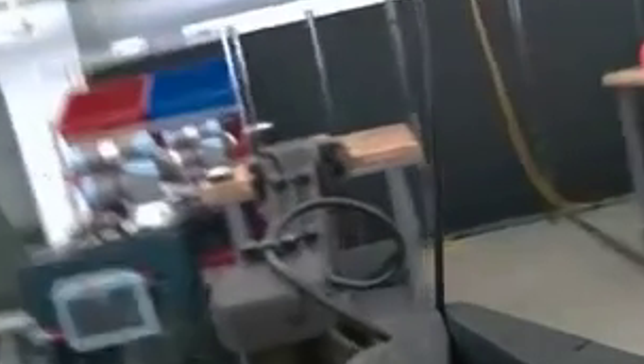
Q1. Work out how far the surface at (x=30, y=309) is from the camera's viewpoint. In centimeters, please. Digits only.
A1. 243

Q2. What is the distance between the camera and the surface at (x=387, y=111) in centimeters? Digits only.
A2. 439

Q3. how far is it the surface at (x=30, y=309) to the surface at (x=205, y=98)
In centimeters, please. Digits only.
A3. 189

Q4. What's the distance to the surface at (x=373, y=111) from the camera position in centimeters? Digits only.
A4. 440

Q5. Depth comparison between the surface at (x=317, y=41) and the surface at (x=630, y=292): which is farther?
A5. surface at (x=317, y=41)

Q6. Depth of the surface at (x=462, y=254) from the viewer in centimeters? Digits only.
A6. 417

